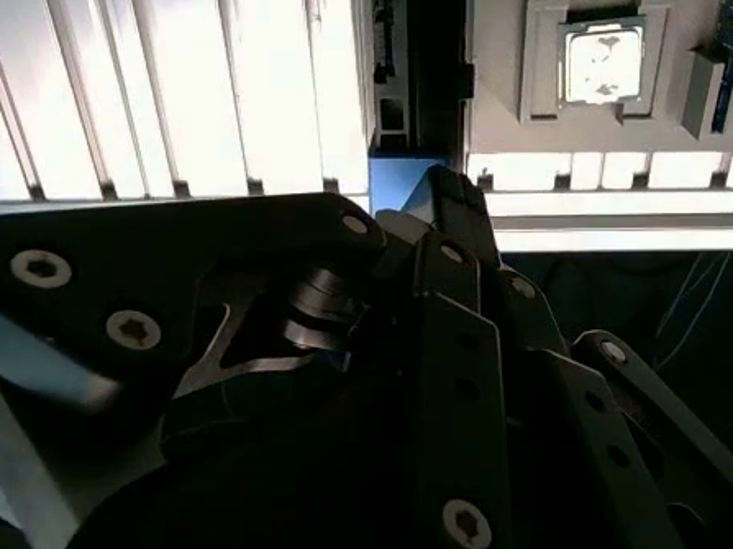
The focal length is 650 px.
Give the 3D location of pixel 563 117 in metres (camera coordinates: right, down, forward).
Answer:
(0.093, -0.074, 0.298)

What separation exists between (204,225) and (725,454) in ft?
0.296

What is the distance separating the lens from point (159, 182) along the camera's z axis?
0.346m

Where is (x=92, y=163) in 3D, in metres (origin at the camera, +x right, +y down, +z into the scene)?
(-0.143, -0.058, 0.343)

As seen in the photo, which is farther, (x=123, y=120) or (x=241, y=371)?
(x=123, y=120)

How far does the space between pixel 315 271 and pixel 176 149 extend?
25.3 cm

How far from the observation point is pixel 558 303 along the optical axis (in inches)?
53.27

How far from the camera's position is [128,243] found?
3.38 inches

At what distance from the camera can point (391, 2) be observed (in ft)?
0.471

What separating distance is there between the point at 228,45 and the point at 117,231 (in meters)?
0.243

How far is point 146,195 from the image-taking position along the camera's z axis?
1.153 ft

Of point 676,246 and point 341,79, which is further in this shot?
point 676,246

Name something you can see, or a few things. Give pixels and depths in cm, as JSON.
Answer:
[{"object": "disk", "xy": [399, 177], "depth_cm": 16.3}, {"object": "square silver processor chip", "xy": [600, 63], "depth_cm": 27.5}]

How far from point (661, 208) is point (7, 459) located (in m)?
0.329

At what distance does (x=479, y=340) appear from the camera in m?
0.095

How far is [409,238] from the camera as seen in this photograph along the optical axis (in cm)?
13.2

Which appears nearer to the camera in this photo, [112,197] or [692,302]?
[112,197]

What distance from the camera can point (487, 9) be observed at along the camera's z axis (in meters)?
0.278
